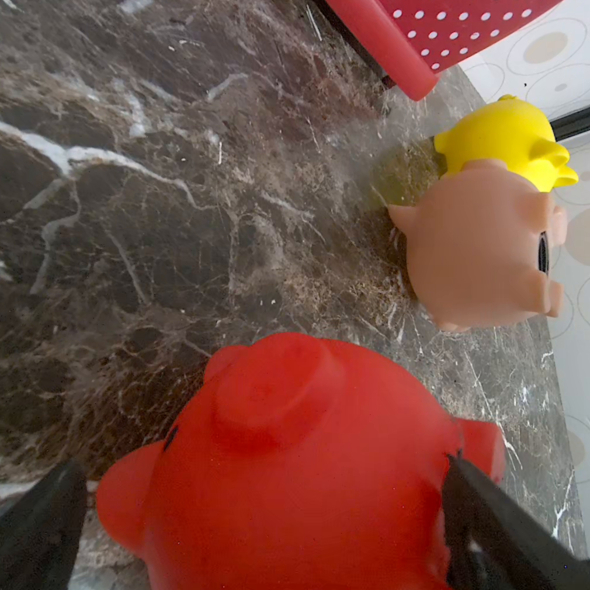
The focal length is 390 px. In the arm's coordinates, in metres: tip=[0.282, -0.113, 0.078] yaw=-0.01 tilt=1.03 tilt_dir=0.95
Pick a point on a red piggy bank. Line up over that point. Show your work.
Red piggy bank: pixel (280, 510)
Where the gripper would land: (261, 482)
Gap right in the picture ≈ -0.003 m
Gap up in the picture ≈ -0.004 m
Picture right, in the arm's axes = (cos(yaw), sin(yaw)) = (cos(-0.01), sin(-0.01)) = (1.000, -0.010)
Picture up, in the arm's axes = (-sin(yaw), cos(yaw)) = (0.010, 1.000)
Move = gap right × picture right + gap up × picture up = -0.003 × (1.000, -0.010) + (-0.004) × (0.010, 1.000) = (-0.003, -0.004) m
New position = tip + move = (0.282, -0.113) + (-0.003, -0.004) = (0.279, -0.117) m
Distance to move = √((-0.003)² + (-0.004)²) = 0.005 m
Lined up to begin with (within 0.02 m)? 0.005 < 0.02, so yes
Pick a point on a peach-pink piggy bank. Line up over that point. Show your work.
Peach-pink piggy bank: pixel (482, 227)
Where the gripper would land: (261, 482)
Gap right in the picture ≈ 0.208 m
Gap up in the picture ≈ 0.121 m
Picture right, in the arm's axes = (cos(yaw), sin(yaw)) = (cos(-0.01), sin(-0.01)) = (1.000, -0.010)
Picture up, in the arm's axes = (-sin(yaw), cos(yaw)) = (0.010, 1.000)
Move = gap right × picture right + gap up × picture up = 0.208 × (1.000, -0.010) + 0.121 × (0.010, 1.000) = (0.209, 0.119) m
New position = tip + move = (0.282, -0.113) + (0.209, 0.119) = (0.491, 0.006) m
Distance to move = √(0.209² + 0.119²) = 0.241 m
Lined up to begin with (within 0.02 m)? 0.241 ≥ 0.02, so no
